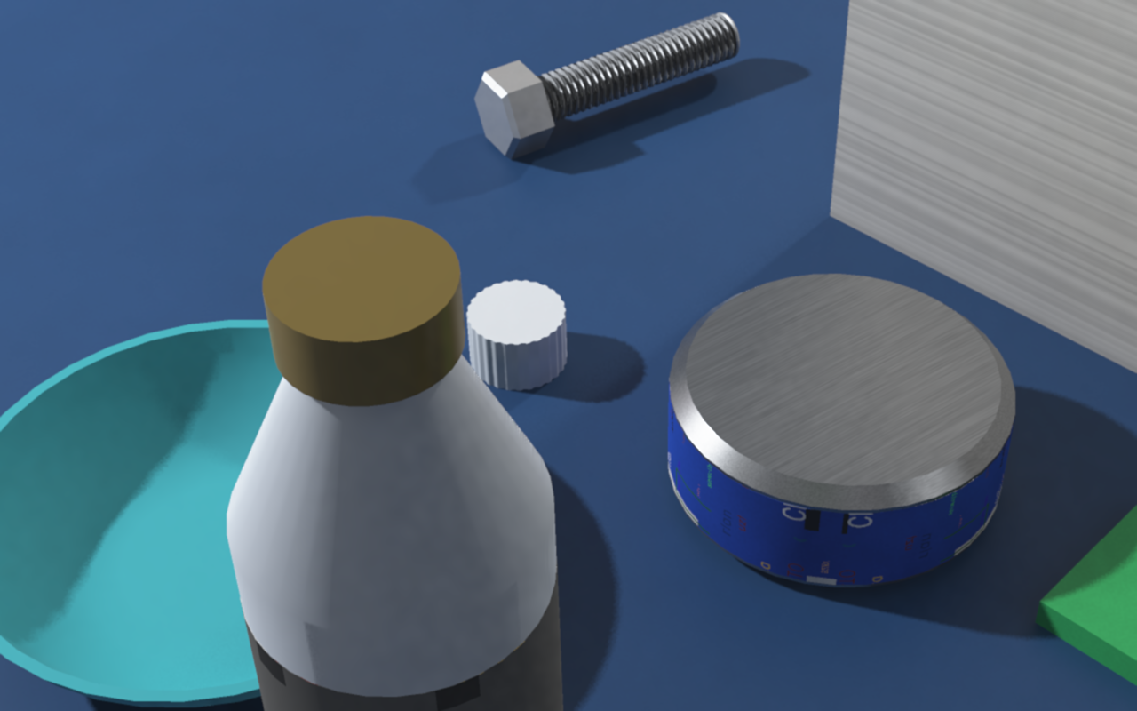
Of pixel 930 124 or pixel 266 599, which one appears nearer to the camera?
pixel 266 599

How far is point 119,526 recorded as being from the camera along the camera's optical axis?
0.462m

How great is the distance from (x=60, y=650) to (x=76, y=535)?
4.2cm

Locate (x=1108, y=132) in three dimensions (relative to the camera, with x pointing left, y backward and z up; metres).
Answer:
(-0.137, -0.467, 0.057)

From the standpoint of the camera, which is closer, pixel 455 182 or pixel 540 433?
pixel 540 433

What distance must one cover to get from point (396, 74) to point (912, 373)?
0.241 metres

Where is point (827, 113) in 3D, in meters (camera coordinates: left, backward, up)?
(-0.084, -0.597, 0.079)

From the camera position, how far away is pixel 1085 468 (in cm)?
47.5

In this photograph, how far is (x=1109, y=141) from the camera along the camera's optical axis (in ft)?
1.536

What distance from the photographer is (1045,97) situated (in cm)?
47.6

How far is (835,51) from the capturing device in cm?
62.4

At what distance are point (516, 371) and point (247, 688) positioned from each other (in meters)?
0.134

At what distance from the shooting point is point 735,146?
1.917 ft

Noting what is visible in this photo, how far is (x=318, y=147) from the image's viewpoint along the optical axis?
58.9 centimetres

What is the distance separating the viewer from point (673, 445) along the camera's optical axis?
1.502 ft

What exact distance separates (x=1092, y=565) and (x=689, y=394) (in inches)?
4.11

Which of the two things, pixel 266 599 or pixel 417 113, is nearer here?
pixel 266 599
